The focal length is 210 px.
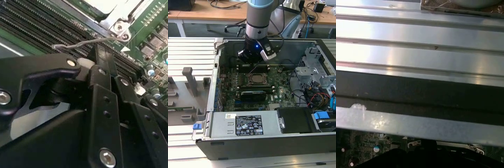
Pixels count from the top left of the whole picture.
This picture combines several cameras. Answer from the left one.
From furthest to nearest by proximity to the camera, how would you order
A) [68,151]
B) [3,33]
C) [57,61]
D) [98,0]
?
1. [3,33]
2. [98,0]
3. [57,61]
4. [68,151]

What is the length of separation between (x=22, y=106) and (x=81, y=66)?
1.70 inches

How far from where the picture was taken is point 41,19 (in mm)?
167

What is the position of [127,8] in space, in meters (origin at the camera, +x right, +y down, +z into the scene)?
(0.034, -0.058, 0.155)

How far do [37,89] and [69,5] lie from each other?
0.09 meters

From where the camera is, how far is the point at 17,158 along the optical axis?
0.06 metres

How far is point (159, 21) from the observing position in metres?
0.17

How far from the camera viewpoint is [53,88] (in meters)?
0.11

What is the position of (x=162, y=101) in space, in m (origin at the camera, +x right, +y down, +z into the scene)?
(0.086, 0.019, 0.228)

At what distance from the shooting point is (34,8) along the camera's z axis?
161 mm

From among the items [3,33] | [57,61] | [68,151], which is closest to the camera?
[68,151]

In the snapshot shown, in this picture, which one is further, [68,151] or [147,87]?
[147,87]

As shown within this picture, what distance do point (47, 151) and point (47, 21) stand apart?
128 mm

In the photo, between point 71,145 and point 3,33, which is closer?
point 71,145

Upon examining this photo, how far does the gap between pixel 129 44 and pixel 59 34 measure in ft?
0.21

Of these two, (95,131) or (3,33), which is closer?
(95,131)

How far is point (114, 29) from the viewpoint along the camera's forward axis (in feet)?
0.55

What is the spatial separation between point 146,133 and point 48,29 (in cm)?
12.4

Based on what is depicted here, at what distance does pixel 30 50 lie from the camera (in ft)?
0.62

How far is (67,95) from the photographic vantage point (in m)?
0.11

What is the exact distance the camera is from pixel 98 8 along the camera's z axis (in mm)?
154

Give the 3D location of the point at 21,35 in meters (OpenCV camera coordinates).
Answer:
(-0.054, -0.042, 0.177)

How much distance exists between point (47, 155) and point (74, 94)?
5.3 cm
